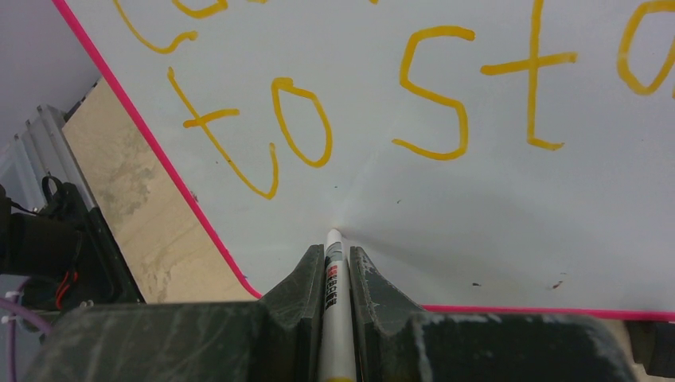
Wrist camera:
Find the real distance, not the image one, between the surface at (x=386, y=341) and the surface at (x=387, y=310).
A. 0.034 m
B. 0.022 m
A.
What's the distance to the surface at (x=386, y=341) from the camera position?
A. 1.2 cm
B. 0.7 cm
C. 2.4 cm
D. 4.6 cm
D.
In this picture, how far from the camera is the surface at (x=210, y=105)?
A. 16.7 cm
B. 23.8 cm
A.
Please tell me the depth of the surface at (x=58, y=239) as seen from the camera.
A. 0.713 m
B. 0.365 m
B.
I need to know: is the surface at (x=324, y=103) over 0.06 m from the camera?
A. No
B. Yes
B.
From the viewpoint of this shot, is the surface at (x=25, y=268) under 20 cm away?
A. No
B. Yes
A.
